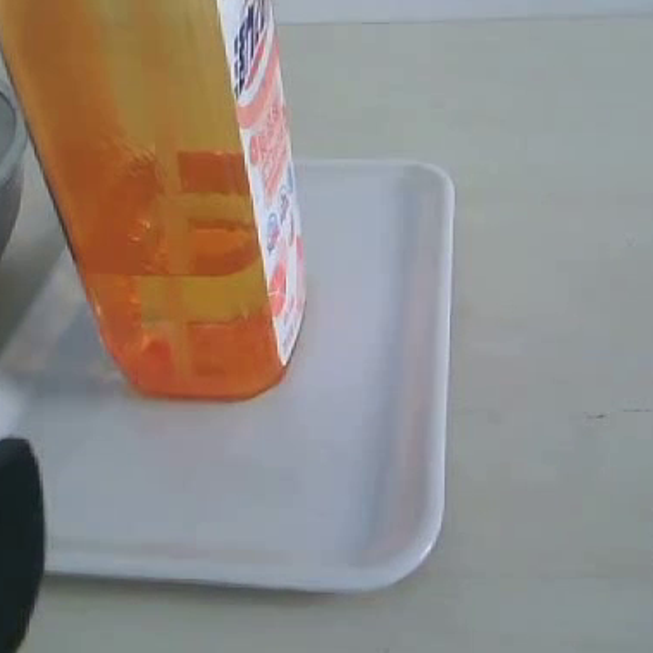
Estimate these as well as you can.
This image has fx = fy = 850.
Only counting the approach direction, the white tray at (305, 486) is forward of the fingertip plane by 173 millimeters.
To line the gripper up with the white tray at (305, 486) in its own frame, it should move 18 millimeters to the left and 121 millimeters down.
